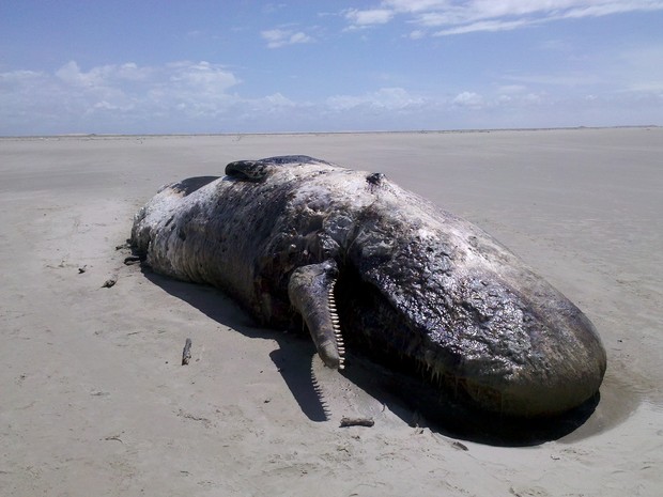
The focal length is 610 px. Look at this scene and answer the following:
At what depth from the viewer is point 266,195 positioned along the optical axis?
5.88m

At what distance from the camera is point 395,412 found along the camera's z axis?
389 cm

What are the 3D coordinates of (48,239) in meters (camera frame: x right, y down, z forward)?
(-3.78, -0.11, 8.22)

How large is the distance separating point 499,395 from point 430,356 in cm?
50

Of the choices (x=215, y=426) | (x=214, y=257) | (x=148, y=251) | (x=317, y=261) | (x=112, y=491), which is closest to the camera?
(x=112, y=491)

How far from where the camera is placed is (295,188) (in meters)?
5.66

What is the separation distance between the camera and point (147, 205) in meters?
8.14

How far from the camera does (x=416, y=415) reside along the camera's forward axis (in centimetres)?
383

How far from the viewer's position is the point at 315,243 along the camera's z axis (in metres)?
5.03

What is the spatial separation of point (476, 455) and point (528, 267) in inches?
67.3

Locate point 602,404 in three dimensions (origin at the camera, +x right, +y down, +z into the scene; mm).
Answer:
(1787, 1029, 4051)

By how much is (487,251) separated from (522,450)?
1.56 meters

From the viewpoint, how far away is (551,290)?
4.28 meters

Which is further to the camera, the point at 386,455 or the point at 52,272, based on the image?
the point at 52,272

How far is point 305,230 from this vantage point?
5.20 meters

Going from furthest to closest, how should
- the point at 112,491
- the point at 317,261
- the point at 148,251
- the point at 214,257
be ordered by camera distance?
the point at 148,251 > the point at 214,257 > the point at 317,261 > the point at 112,491

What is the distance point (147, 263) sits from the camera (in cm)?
723

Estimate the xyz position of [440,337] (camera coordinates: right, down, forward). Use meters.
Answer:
(0.70, 0.57, 3.96)

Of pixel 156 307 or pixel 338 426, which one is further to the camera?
pixel 156 307

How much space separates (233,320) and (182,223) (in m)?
1.88

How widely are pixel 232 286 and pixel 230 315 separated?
410 mm

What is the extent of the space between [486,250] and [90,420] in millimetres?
2927
